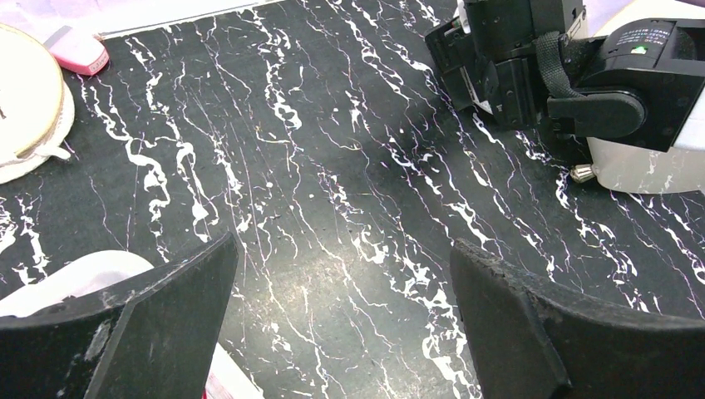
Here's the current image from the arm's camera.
### Depth reading at the point at x=427, y=253?
41.8 centimeters.

### Depth of the point at x=599, y=71 from the viewer?
22.9 centimeters.

### What's the z-distance of the point at x=578, y=331 from the camera?
6.6 centimeters.

### Find the depth of the point at x=553, y=237.
46.5 centimeters.

### How far is the point at x=599, y=71 from the point at x=427, y=253?
24.7 centimeters.

